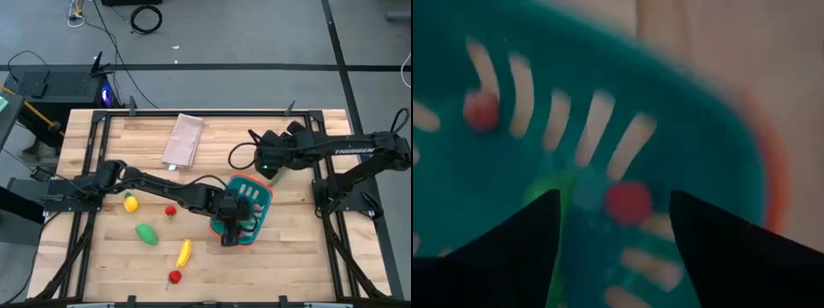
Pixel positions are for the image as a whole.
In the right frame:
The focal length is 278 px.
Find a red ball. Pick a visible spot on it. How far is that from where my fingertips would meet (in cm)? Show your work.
Where the fingertips would meet: at (616, 205), depth ≈ 11.0 cm
Red ball: at (628, 203), depth ≈ 19.6 cm
Ahead = object depth − fingertip depth = 19.6 − 11.0 = 8.6 cm
Right of the fingertips ≈ 1.7 cm
Down from the fingertips ≈ 1.4 cm
Straight-line distance = √(ahead² + right² + down²) = √(8.6² + 1.7² + 1.4²) = 8.9 cm
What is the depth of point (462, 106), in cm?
19.3
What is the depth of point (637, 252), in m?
0.19
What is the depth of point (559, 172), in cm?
20.1
